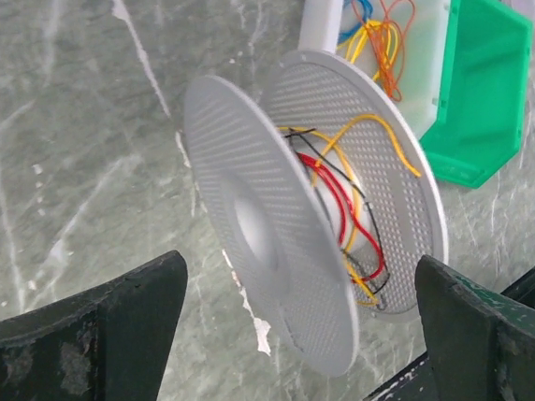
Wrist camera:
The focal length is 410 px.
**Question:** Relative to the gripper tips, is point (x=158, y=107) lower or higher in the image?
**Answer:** Higher

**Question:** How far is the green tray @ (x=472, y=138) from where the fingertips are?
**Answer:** Approx. 38 cm

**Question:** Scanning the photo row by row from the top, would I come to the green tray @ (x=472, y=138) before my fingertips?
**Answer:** Yes

